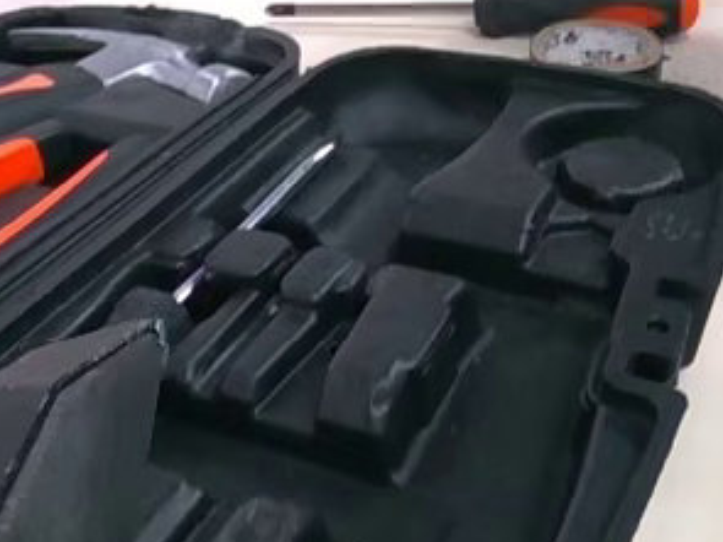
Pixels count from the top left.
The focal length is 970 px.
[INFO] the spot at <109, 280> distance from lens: 9.1 inches
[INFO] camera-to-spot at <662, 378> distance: 7.3 inches
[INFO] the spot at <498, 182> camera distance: 10.1 inches
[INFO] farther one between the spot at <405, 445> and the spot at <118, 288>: the spot at <118, 288>
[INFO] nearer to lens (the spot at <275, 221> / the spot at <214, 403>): the spot at <214, 403>
